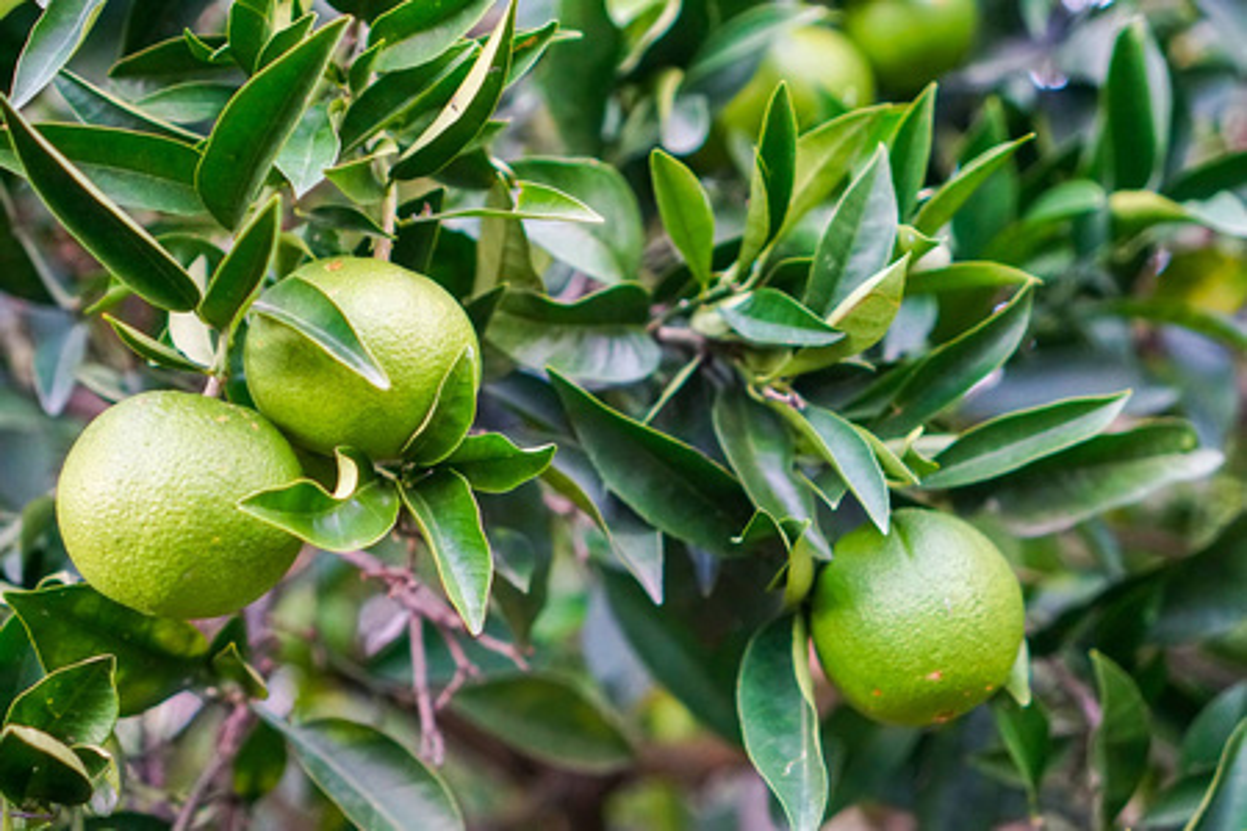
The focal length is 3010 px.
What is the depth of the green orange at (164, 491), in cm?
78.0
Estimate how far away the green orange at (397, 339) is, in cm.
79.1
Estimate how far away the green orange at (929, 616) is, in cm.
83.8
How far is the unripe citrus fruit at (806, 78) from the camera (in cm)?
101.0
